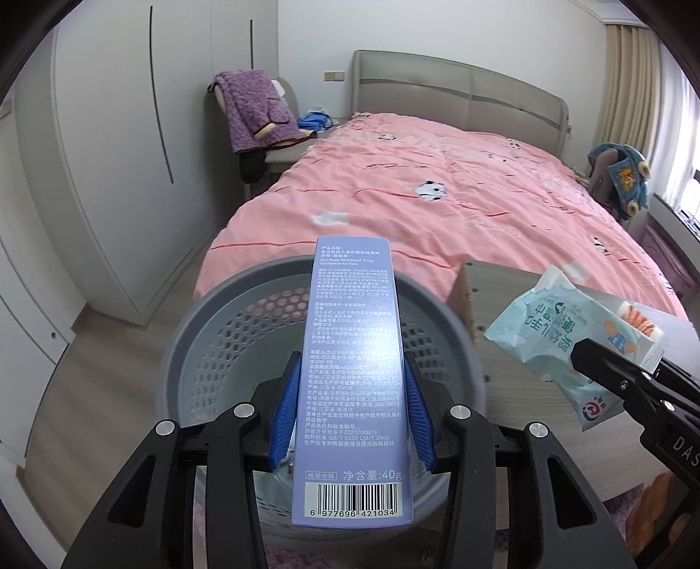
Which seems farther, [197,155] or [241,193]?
[241,193]

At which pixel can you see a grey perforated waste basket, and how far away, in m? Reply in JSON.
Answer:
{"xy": [210, 342], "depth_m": 0.237}

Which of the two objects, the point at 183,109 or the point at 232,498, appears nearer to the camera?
the point at 232,498

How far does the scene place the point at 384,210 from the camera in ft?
1.802

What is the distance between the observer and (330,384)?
4.03 inches

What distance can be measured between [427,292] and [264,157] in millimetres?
1290

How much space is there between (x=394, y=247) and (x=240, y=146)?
107.2 cm

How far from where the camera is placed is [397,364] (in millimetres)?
110

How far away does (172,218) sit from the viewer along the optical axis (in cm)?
107.6

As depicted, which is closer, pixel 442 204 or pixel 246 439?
pixel 246 439

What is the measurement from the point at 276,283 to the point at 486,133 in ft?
6.935

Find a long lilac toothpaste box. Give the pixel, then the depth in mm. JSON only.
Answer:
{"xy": [353, 377], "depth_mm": 105}

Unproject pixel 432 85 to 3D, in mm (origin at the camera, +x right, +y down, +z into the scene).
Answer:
(622, -1646, 1524)

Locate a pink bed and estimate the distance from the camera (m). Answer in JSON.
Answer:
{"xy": [460, 197], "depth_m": 0.635}

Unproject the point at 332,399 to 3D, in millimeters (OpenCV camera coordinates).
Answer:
(-7, 38, 98)

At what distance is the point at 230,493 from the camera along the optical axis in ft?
0.148

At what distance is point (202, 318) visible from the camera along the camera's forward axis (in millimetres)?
223

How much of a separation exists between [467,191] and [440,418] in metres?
0.750

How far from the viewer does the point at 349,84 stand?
1.734 meters

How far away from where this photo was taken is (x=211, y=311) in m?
0.232
